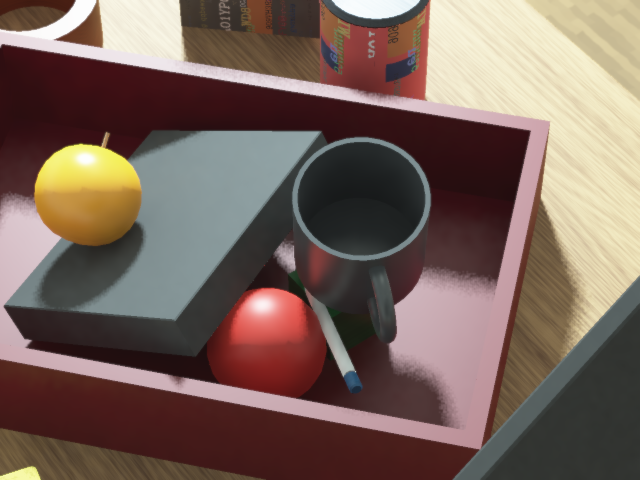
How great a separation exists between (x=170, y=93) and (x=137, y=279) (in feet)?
0.581

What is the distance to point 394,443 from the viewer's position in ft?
3.710

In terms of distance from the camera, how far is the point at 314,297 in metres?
1.213

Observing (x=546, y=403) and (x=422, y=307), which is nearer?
(x=546, y=403)

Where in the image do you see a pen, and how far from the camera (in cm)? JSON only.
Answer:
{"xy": [335, 344], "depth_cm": 118.2}

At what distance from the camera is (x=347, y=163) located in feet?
3.924

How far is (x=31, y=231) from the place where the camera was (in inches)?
51.71

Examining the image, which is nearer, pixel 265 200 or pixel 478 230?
pixel 265 200

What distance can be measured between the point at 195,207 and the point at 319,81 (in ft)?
0.687

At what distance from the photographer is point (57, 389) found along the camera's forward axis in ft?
3.833

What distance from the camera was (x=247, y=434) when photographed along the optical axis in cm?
115.9

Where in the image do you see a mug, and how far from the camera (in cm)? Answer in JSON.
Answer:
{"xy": [361, 219], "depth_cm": 123.2}

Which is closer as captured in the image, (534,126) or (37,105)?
(534,126)

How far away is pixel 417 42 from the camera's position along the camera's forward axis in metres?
1.317

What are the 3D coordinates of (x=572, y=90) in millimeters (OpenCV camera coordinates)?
(179, -106, 1399)

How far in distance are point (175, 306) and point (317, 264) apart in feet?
0.286

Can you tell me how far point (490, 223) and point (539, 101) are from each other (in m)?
0.122

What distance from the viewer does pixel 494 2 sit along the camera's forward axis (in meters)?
1.456

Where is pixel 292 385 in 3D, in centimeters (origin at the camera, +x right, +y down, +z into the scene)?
(-1.6, 8.7, 118.3)
